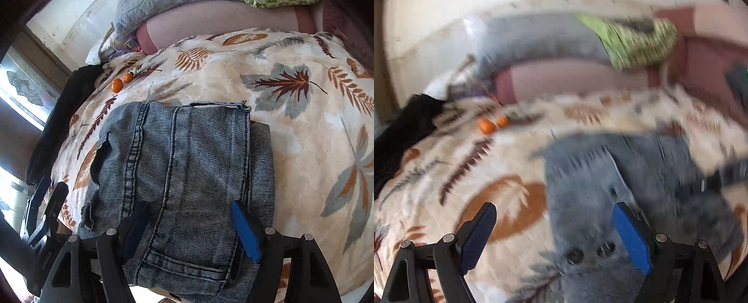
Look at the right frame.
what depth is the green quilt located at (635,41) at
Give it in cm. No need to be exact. 51 centimetres.
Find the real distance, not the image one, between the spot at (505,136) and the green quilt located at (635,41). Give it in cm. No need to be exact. 61 centimetres.
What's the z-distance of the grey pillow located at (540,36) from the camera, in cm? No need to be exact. 57 centimetres.
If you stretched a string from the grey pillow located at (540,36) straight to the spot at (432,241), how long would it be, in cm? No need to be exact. 75 centimetres.
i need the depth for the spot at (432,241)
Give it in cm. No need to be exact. 14 centimetres.
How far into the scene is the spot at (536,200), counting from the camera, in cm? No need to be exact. 21 centimetres.
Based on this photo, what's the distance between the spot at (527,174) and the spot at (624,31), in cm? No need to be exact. 69 centimetres.
